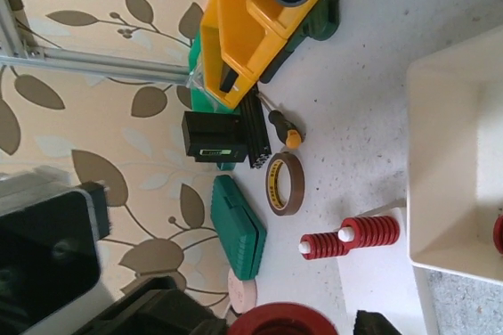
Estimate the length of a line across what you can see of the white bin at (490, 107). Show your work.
Actual size ≈ 14.2 cm
Edge pixels: (488, 33), (488, 280)
Apparent size = 280 - 33 = 247 px
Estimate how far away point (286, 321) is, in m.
0.092
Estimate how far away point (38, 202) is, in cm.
9.9
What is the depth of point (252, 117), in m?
0.636
